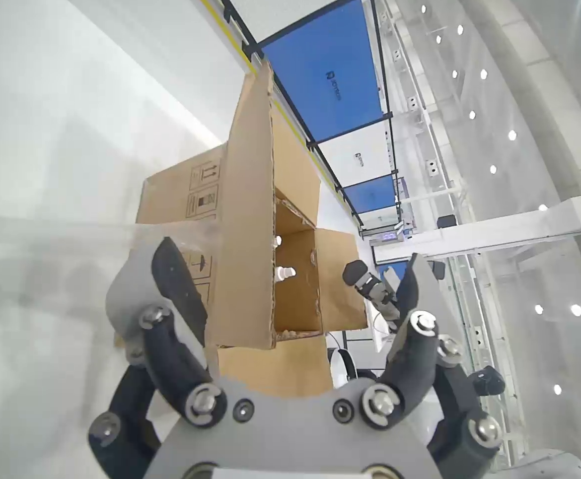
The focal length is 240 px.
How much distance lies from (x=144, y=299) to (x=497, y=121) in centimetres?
724.9

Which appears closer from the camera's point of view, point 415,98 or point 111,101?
point 111,101

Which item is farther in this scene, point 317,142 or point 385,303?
point 317,142

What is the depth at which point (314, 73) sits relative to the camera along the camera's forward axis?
2416mm

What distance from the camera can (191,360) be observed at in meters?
0.072

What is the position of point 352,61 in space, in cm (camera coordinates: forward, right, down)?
(231.2, 60.9, -177.1)

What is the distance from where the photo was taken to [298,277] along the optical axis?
533mm

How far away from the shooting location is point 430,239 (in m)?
5.540

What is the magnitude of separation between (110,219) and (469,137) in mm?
7649

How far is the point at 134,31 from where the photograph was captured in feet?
3.660

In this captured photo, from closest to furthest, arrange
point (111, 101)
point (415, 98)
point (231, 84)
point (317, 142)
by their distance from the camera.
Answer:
1. point (111, 101)
2. point (231, 84)
3. point (317, 142)
4. point (415, 98)

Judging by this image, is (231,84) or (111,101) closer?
(111,101)

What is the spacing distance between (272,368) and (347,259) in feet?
1.201

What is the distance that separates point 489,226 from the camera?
4.751 metres

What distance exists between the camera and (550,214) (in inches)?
161.12

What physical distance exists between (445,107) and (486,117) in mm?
1064

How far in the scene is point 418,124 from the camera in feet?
19.146

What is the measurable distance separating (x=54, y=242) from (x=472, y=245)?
6261 mm

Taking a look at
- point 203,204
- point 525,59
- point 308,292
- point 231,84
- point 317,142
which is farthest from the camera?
point 525,59

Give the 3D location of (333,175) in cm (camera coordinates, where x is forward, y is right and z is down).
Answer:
(404.0, 74.0, -108.7)

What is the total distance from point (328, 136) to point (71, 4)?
10.699 ft

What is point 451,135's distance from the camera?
5.810m

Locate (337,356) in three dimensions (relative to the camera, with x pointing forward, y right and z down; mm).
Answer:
(1974, 398, 991)
